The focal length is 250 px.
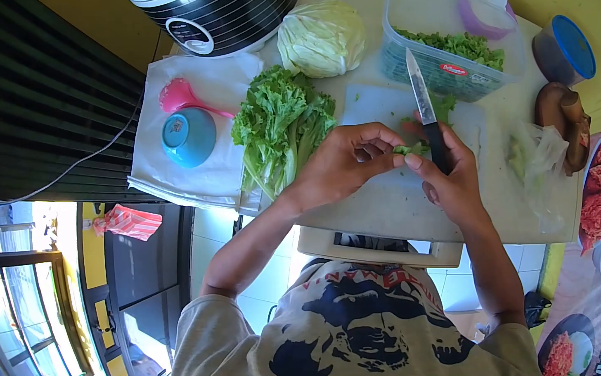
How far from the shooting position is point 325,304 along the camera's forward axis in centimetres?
27.8

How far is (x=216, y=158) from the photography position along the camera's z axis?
39.9cm

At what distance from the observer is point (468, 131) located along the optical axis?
0.33 meters

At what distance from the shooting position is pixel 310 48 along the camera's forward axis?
1.018 feet

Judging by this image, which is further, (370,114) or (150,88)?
(150,88)

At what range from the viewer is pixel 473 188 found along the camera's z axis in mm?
241

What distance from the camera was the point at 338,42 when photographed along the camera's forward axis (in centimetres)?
29.8

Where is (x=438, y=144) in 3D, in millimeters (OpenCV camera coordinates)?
(163, -49, 265)

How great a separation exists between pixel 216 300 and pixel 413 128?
0.35m

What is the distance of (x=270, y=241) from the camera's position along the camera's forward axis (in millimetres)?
310

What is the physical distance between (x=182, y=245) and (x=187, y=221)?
0.16 metres

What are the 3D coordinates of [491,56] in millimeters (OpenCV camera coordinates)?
(291, -199, 269)

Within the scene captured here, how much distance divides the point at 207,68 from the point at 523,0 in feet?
2.36

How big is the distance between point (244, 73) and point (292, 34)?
111mm

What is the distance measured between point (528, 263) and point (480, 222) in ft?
5.92

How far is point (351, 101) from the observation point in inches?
14.17

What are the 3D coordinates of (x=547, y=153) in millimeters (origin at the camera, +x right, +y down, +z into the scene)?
(366, -41, 242)

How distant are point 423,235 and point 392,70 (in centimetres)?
25.8

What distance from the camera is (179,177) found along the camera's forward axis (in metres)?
0.41
